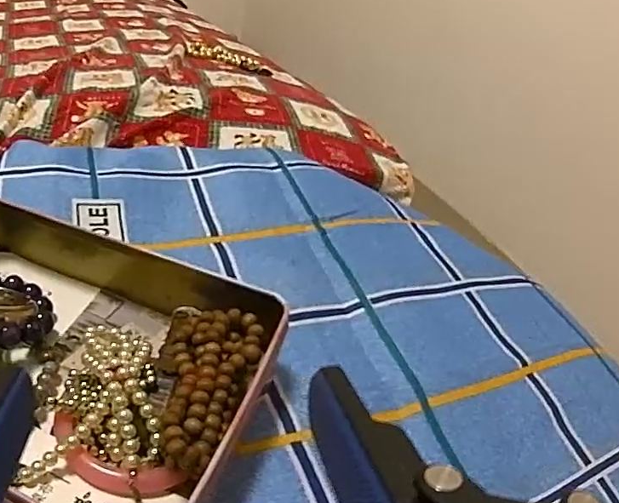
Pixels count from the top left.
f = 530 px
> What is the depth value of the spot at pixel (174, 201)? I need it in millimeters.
371 mm or so.
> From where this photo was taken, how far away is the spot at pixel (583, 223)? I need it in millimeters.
1142 mm or so.
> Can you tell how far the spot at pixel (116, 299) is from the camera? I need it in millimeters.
It's 286 mm away.
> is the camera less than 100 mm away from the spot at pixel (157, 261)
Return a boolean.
false
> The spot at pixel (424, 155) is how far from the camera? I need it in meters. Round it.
I'd say 1.57 m.
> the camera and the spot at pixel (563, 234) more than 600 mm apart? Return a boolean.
true
